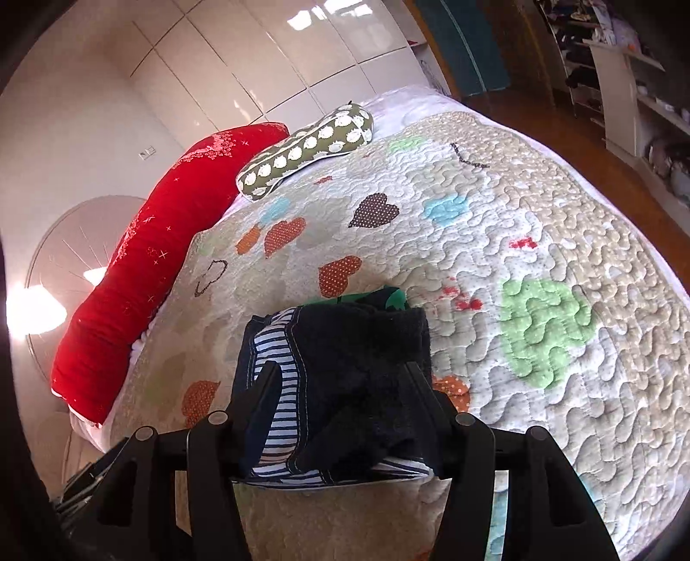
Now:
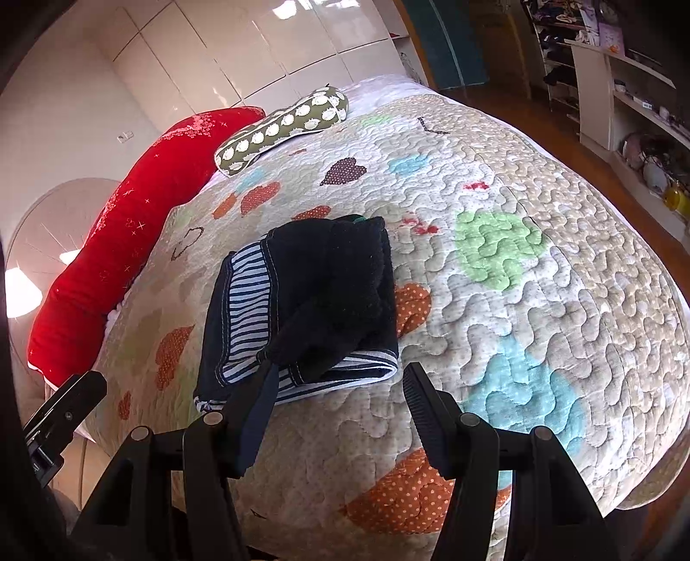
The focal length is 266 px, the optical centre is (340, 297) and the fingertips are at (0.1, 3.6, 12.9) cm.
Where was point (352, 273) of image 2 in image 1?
[390, 380]
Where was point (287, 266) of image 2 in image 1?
[316, 362]
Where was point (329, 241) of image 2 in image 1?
[362, 339]
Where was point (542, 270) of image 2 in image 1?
[588, 361]
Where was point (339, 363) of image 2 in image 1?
[372, 466]
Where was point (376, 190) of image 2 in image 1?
[411, 242]
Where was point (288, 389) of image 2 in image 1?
[320, 484]
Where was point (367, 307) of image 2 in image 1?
[404, 422]
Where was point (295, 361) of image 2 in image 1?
[326, 469]
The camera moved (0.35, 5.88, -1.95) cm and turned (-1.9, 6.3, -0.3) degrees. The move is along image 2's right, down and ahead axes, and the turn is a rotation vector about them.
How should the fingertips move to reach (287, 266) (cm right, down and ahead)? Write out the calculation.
Same point in image 1: (316, 362)
Lens distortion: small
Corrected for the turn = (316, 362) rotated by (1.9, -6.3, 0.3) degrees = (286, 353)
Shift in y = 353 - 266 = 87 px
Pixels from centre = 353 - 297 = 56 px
Depth = (focal length * move down - pixels from centre * move ahead) / shift = (266 * 5.88 - 56 * (-1.95)) / 87 = (1564.08 - (-109.2)) / 87 = 1673.28 / 87 = 19.2 cm
Right of the camera = (x - centre x) * depth / focal length = (287 - 340) * 19.2 / 266 = -3.8 cm
Down from the camera = (y - centre y) * depth / focal length = (266 - 297) * 19.2 / 266 = -2.2 cm
Offset = (right, down, depth) - fingertips = (-3.8, -2.2, 19.2) - (0.1, 3.6, 12.9) = (-3.9, -5.8, 6.3) cm
Between the fingers? no
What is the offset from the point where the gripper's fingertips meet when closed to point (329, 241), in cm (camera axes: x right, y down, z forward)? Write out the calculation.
Same point in image 1: (362, 339)
Lens distortion: small
Corrected for the turn = (362, 339) rotated by (1.9, -6.3, 0.3) degrees = (332, 330)
Shift in y = 330 - 241 = 89 px
Pixels from centre = 330 - 297 = 33 px
Depth = (focal length * move down - pixels from centre * move ahead) / shift = (266 * 5.88 - 33 * (-1.95)) / 89 = (1564.08 - (-64.35)) / 89 = 1628.43 / 89 = 18.3 cm
Right of the camera = (x - centre x) * depth / focal length = (329 - 340) * 18.3 / 266 = -0.8 cm
Down from the camera = (y - centre y) * depth / focal length = (241 - 297) * 18.3 / 266 = -3.9 cm
Offset = (right, down, depth) - fingertips = (-0.8, -3.9, 18.3) - (0.1, 3.6, 12.9) = (-0.9, -7.5, 5.4) cm
Between the fingers? no
